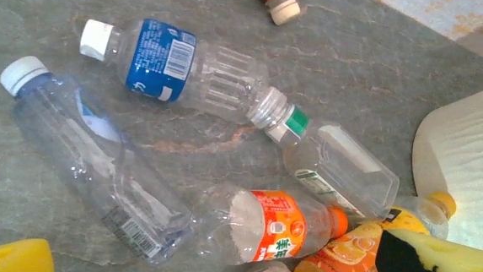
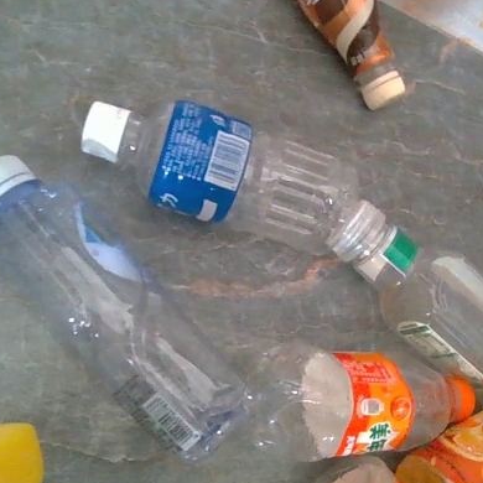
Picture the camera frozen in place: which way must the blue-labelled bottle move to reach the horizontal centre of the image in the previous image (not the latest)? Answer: right
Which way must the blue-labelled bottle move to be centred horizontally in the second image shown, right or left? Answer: right
